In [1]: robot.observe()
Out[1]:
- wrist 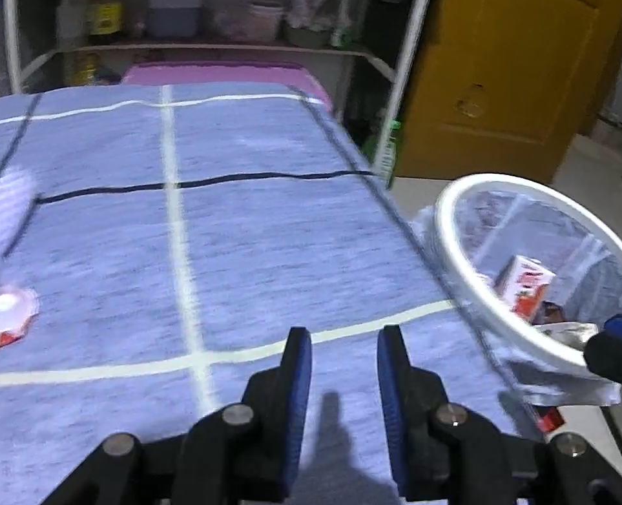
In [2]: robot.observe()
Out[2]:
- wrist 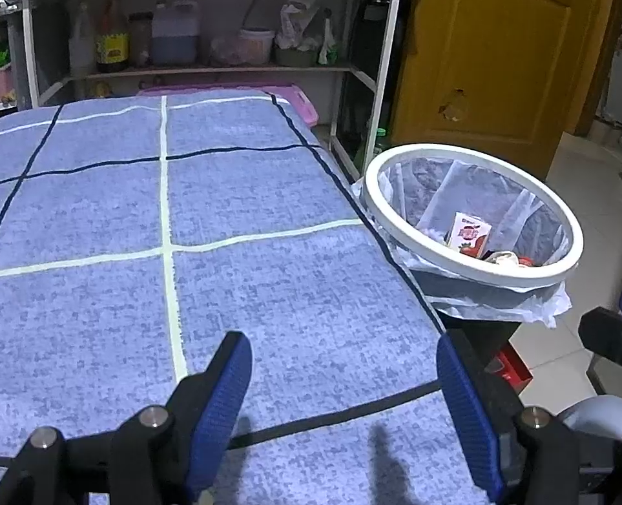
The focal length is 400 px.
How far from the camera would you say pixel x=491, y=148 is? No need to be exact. 55 in
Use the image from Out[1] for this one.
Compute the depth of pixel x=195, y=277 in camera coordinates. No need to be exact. 9 in
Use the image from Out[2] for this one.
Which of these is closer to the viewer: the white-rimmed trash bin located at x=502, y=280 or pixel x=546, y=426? pixel x=546, y=426
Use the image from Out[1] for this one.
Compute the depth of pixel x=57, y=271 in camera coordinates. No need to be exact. 8 in
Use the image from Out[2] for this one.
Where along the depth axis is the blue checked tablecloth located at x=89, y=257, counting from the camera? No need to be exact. 10 in
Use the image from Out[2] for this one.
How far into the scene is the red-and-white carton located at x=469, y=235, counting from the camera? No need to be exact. 18 in
